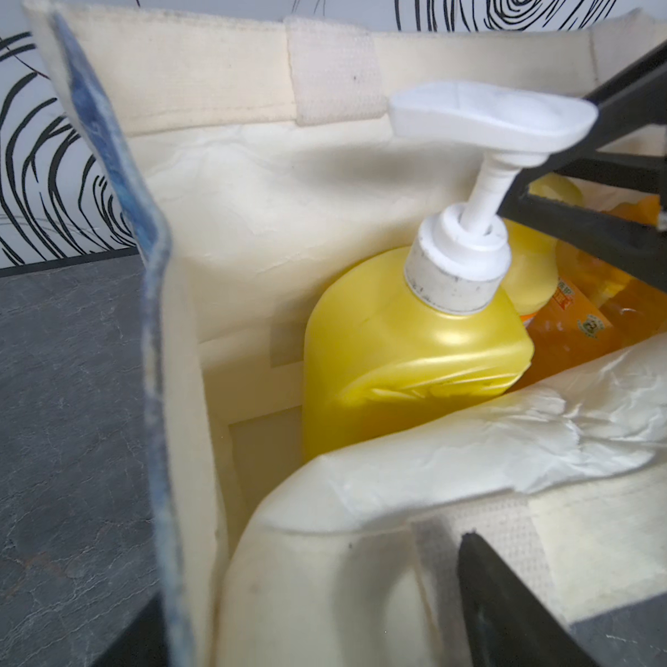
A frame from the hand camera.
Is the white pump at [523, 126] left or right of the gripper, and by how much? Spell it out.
right by five centimetres
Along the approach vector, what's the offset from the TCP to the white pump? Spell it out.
four centimetres
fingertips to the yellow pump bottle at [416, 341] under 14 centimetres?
yep
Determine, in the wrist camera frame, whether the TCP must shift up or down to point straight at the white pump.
up
